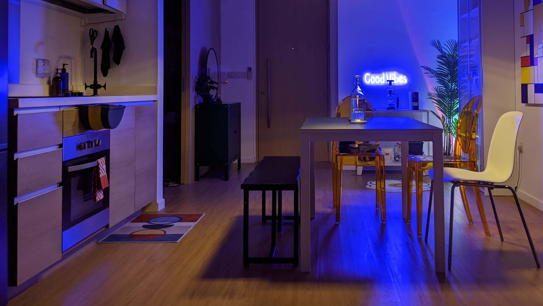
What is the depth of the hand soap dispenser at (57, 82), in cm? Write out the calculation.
Edge pixels: (56, 69), (57, 96)
Physical size: about 18.1 cm
Apparent size = sqrt((57 - 56)^2 + (96 - 69)^2) = 27 px
Focal length: about 520 px
Distance from the camera = focal length * physical size / apparent size = 520 * 18.1 / 27 = 348.6 cm
